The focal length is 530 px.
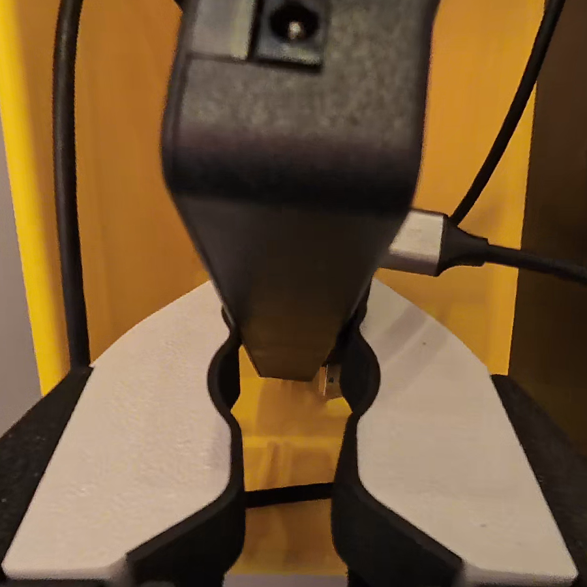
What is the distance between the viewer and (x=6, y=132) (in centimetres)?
11.2

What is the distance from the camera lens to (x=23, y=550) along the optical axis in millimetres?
63

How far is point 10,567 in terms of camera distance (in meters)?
0.061

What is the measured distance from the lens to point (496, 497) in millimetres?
70

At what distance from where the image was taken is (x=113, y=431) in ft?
0.263

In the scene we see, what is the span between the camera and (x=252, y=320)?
9.0 cm

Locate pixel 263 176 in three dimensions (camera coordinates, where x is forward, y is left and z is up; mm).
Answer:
(43, 2, 9)

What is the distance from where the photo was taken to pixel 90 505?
0.226 ft

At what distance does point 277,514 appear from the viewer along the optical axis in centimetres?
14.4

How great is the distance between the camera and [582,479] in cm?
7.3
